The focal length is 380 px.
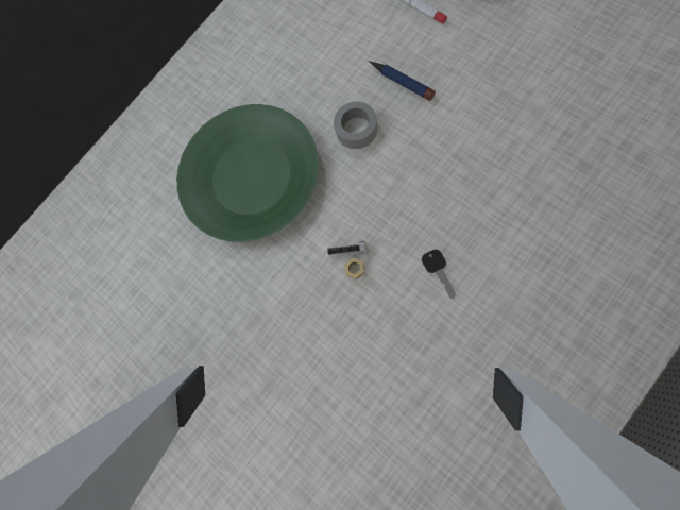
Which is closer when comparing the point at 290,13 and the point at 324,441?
the point at 324,441

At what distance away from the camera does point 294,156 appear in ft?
1.456

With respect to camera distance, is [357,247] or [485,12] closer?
[357,247]

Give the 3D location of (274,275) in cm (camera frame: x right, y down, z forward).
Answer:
(-7.2, 2.3, 42.4)

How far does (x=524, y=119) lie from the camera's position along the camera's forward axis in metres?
0.421

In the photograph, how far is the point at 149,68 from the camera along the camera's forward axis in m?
0.754

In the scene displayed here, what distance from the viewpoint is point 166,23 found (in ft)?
2.384

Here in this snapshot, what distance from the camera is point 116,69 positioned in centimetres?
70.5

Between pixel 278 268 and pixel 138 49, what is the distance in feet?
1.902

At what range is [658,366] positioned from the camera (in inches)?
13.75

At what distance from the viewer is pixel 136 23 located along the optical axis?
68.4 centimetres

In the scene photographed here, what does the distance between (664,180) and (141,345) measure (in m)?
0.577

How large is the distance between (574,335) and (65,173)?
881mm

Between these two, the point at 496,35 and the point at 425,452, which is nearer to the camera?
the point at 425,452

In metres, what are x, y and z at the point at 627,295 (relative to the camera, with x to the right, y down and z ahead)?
(0.274, 0.039, 0.366)

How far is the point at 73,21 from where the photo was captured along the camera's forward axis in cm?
60.7

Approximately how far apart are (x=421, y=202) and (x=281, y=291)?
0.594 ft

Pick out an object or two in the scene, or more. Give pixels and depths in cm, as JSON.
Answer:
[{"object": "plate", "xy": [248, 172], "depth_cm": 45.3}, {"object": "marker", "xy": [405, 81], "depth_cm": 44.0}, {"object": "bolt", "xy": [349, 249], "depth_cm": 40.7}, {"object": "key", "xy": [437, 268], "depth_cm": 39.6}]
